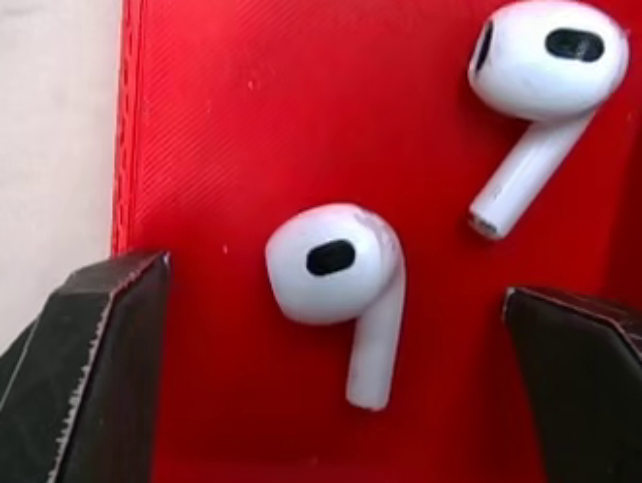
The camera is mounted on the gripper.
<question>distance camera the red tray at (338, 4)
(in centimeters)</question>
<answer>10.1 centimeters or so.</answer>
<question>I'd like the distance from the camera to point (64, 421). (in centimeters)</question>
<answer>It's 6.2 centimeters away.</answer>
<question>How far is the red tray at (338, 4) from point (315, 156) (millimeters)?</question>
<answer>It's about 20 millimeters.</answer>
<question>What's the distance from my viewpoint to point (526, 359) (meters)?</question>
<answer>It's roughly 0.098 meters from the lens.</answer>
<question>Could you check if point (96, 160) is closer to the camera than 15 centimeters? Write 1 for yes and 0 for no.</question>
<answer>1</answer>
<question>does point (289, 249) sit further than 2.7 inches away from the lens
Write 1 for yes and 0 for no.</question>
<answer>1</answer>
